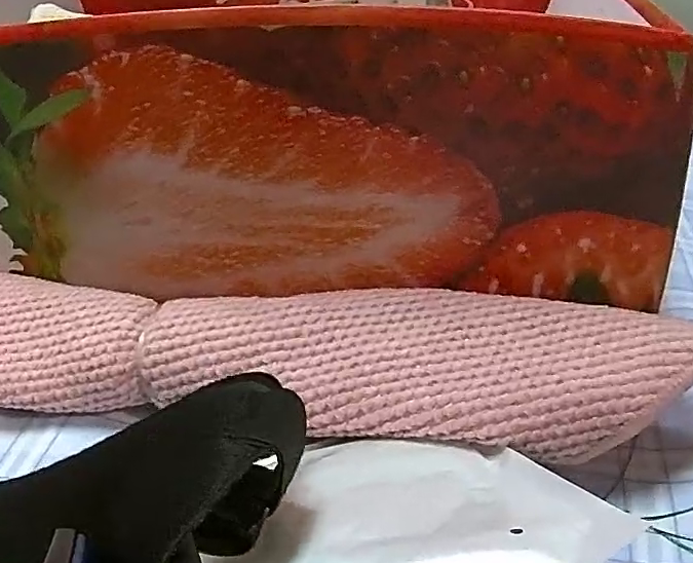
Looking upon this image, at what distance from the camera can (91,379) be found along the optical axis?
10.05 inches

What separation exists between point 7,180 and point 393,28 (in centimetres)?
15.5

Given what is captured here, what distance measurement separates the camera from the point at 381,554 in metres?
0.196

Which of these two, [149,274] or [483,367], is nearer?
[483,367]

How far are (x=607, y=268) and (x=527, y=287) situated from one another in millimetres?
30

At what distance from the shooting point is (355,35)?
0.738ft

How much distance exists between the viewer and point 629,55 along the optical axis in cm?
21.6

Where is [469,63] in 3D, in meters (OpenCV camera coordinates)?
(0.040, -0.065, 0.225)

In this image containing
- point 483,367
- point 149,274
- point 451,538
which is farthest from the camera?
point 149,274

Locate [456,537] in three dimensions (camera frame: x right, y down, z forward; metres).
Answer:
(0.033, 0.068, 0.201)

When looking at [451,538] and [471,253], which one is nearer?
[451,538]

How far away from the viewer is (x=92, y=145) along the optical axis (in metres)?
0.257

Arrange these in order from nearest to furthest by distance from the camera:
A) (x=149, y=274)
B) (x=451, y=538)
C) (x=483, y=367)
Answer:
(x=451, y=538) < (x=483, y=367) < (x=149, y=274)

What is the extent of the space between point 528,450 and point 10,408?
0.604 feet

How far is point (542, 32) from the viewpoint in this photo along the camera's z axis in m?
0.216

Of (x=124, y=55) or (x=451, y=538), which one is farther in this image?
(x=124, y=55)

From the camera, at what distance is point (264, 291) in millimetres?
280

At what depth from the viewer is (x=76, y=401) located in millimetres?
258

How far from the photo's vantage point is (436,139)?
0.239 metres

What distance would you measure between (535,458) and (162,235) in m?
0.152

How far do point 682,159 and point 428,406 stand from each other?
0.116 m

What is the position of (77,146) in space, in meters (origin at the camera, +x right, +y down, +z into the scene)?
(-0.093, -0.050, 0.258)

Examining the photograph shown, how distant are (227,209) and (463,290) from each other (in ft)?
0.284
